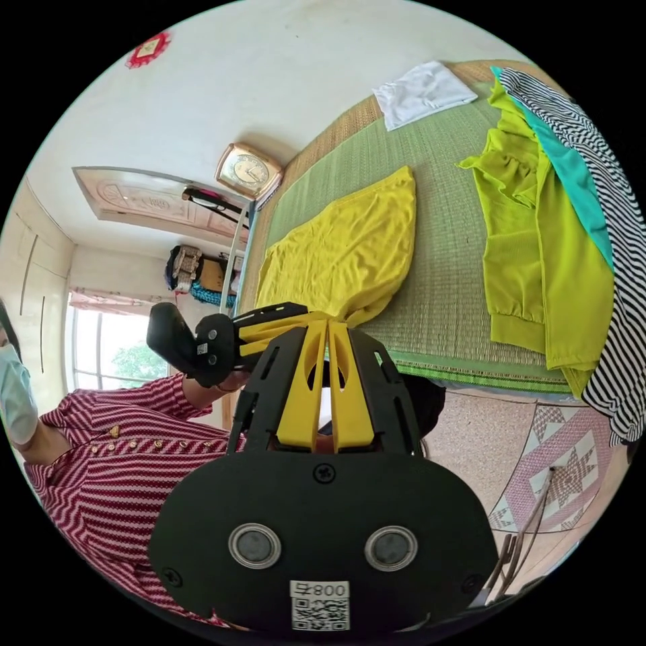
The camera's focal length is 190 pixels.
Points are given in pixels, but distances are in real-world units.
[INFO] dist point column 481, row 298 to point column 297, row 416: 26.2cm.
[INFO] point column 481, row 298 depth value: 19.7cm.
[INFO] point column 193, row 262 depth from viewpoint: 182.9cm.
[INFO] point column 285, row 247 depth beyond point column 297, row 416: 57.5cm.
